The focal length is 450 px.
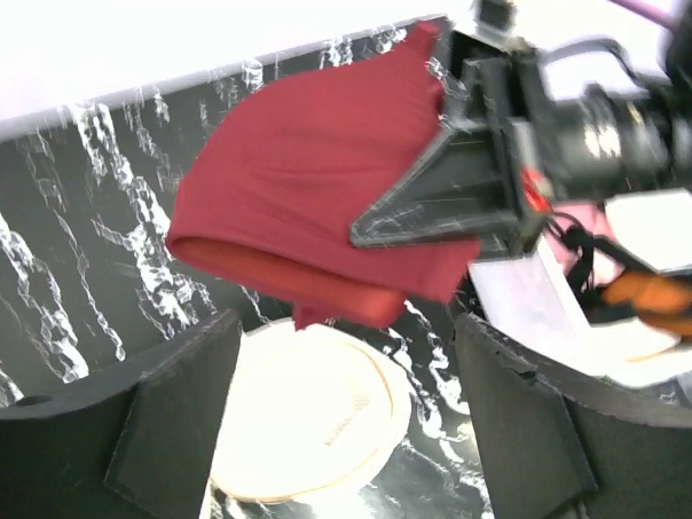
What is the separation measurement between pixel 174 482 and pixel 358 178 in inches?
6.98

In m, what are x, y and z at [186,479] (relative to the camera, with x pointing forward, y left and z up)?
(0.104, 0.038, -0.052)

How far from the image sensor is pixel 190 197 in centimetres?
22.6

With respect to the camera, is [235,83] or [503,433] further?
[235,83]

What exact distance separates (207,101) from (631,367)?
1.825 feet

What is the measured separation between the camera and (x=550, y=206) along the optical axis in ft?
0.659

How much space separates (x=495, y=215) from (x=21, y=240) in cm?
47.9

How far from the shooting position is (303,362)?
0.421 m

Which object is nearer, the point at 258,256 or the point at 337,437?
the point at 258,256

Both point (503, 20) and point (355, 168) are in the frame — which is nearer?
point (355, 168)

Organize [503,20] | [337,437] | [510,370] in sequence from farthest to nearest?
[337,437] > [503,20] > [510,370]

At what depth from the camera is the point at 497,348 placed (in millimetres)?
110

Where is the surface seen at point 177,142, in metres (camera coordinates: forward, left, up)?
(0.552, 0.207, 0.143)

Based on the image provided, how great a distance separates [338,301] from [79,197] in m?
0.411

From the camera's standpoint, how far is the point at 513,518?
0.095 meters

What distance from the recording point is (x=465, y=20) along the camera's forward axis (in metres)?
0.274

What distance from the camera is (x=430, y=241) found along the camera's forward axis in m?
0.225

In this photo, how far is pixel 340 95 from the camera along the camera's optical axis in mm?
247

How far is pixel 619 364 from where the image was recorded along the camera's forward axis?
1.096 ft

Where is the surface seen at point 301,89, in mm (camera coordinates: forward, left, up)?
(247, 24, 93)

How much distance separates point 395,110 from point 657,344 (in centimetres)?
29.6

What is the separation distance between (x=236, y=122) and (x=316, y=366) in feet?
0.833

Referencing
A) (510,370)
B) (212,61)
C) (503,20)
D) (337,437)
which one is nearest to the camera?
(510,370)
